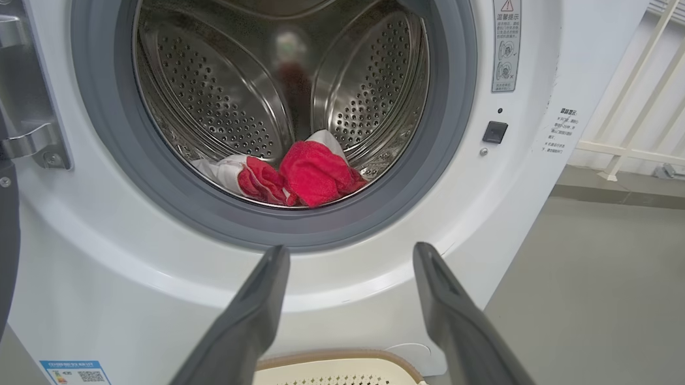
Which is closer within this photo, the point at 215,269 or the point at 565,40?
the point at 565,40

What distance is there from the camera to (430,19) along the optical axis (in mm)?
266

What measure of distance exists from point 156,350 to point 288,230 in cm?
22.3

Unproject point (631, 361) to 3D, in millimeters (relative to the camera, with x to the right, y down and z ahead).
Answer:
(621, 364, 616)

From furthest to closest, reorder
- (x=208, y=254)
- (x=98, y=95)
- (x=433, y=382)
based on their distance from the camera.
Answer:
(x=433, y=382), (x=208, y=254), (x=98, y=95)

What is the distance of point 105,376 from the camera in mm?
396

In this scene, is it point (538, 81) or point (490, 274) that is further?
point (490, 274)

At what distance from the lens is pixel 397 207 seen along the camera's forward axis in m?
0.344

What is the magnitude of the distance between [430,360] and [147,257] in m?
0.433

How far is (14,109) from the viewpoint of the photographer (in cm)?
22.2

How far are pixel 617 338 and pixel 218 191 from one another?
35.09 inches

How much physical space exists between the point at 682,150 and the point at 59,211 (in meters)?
2.100

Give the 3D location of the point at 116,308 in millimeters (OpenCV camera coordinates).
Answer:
(-239, 124, 338)

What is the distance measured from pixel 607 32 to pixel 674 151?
66.14 inches

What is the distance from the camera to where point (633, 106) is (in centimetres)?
123.9

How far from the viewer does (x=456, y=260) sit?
1.241 feet

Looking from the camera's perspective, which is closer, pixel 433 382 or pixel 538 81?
pixel 538 81

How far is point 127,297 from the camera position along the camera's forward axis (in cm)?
33.1

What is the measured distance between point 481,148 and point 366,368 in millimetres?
334

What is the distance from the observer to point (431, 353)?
0.487 m

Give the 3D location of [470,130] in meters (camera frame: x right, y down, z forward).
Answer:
(0.128, -0.062, 0.311)

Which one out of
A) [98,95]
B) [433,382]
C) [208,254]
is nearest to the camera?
[98,95]

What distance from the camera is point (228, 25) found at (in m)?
0.488
